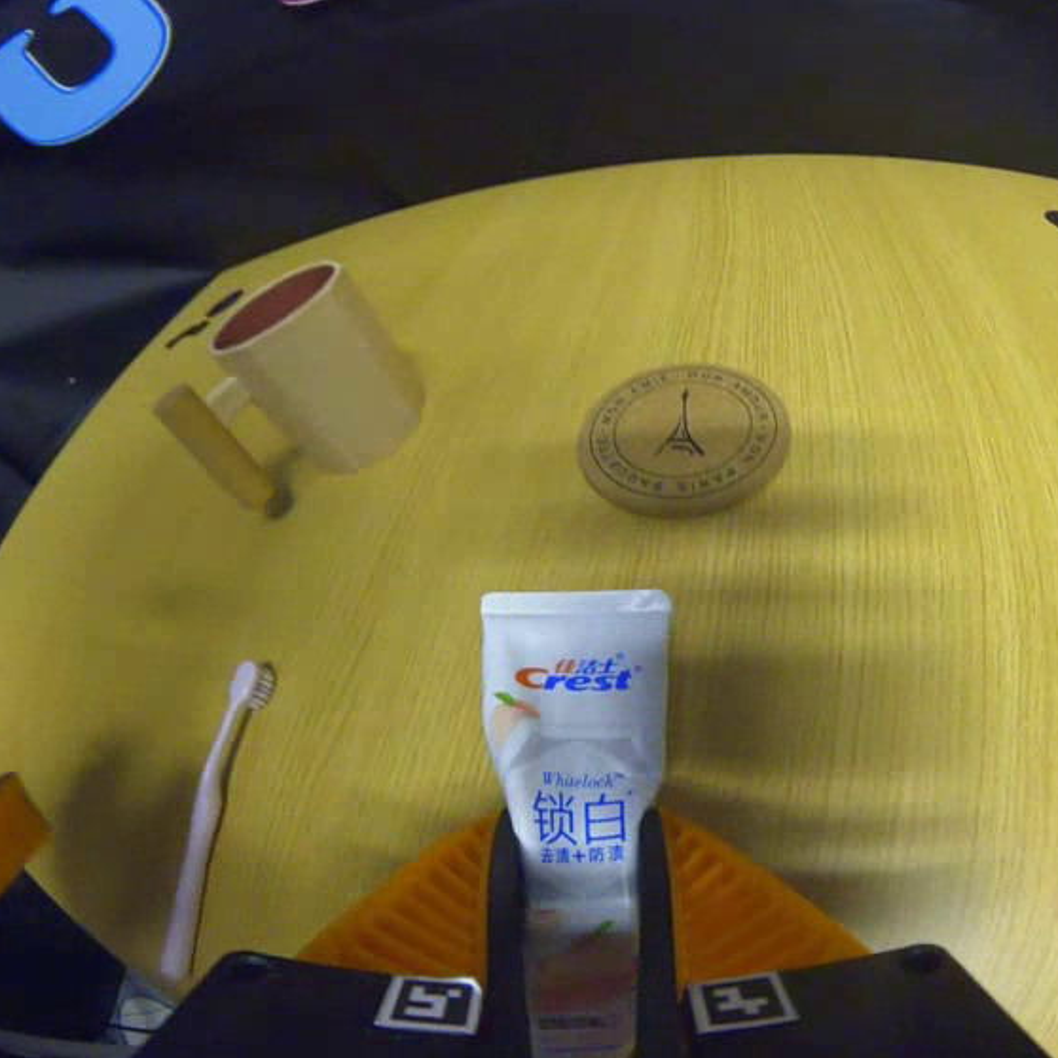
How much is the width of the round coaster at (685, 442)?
9.7cm
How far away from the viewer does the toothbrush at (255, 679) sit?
24.6cm
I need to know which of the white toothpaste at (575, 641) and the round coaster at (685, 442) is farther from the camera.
the round coaster
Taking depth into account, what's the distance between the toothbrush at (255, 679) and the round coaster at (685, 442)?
23.1cm
